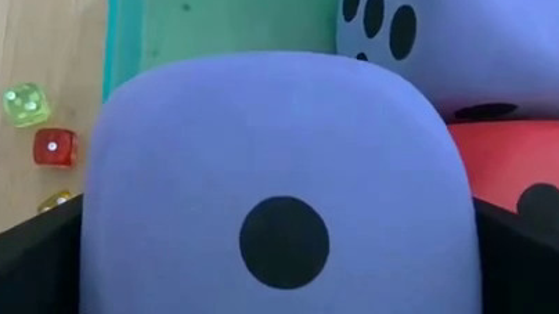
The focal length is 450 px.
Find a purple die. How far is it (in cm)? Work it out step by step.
Location: (281, 227)
Edges: (85, 216), (473, 216)
Span in pixels = 473 − 85 = 388 px
Physical span ≈ 7.2 cm
Depth = focal length × physical span ÷ span in pixels = 450 × 7.2 ÷ 388 = 8.4 cm
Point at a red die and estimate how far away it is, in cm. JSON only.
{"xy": [556, 201], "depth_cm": 11.9}
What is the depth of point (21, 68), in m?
0.18
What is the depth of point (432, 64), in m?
0.13
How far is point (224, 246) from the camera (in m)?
0.08
